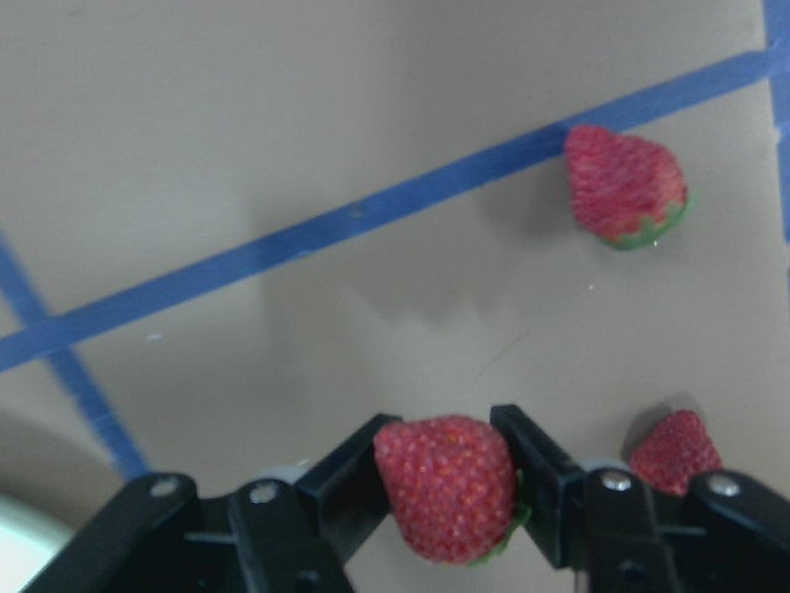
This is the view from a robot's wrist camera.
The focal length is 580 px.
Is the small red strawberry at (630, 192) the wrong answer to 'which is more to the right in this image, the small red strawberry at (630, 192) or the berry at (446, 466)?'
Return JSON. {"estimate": "no"}
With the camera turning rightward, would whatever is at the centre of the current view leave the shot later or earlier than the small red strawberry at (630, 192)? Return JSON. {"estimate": "earlier"}
